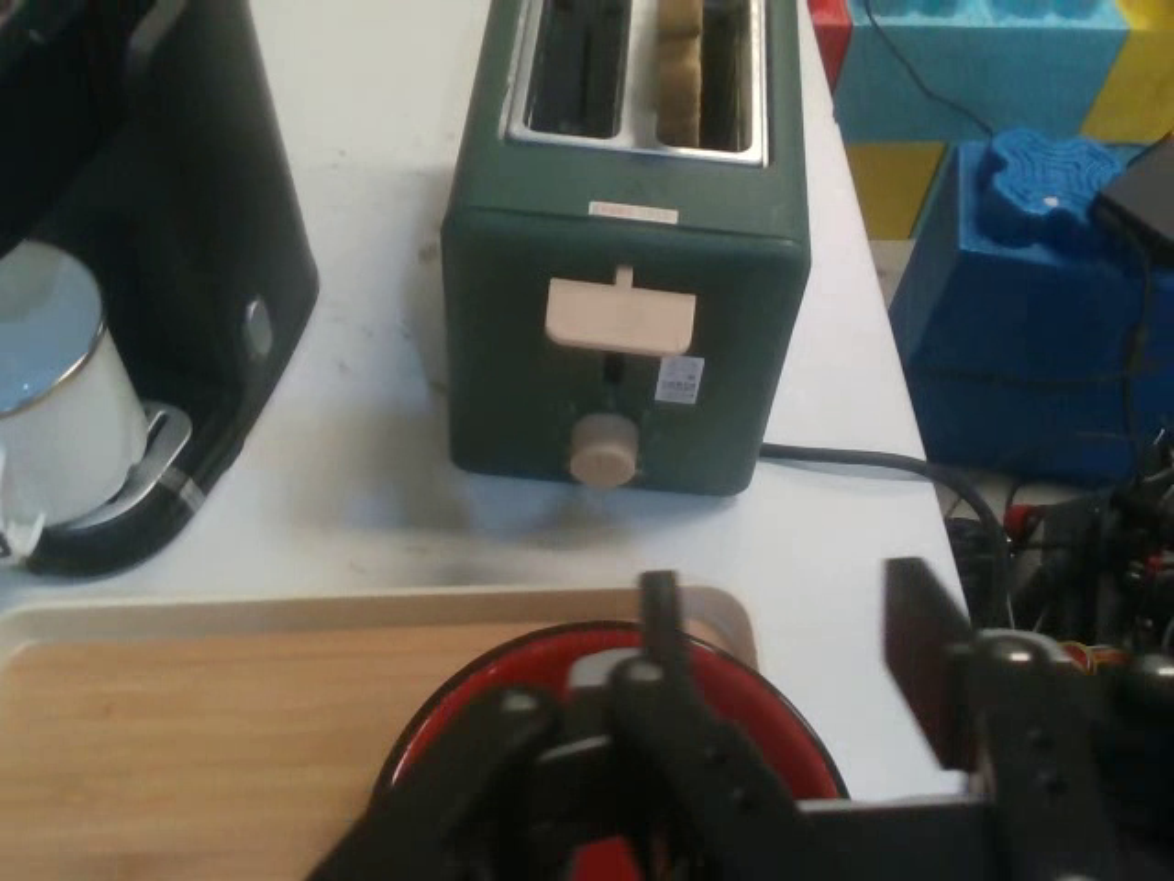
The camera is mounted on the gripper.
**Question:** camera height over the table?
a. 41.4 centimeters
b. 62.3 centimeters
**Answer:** a

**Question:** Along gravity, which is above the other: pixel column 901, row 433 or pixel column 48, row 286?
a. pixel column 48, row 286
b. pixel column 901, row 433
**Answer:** a

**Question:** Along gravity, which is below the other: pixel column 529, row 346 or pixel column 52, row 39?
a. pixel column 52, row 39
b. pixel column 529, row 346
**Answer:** b

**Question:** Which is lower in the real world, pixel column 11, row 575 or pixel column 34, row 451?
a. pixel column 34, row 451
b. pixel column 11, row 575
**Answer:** b

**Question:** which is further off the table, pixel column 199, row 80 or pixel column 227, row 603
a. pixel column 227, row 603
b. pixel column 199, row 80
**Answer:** b

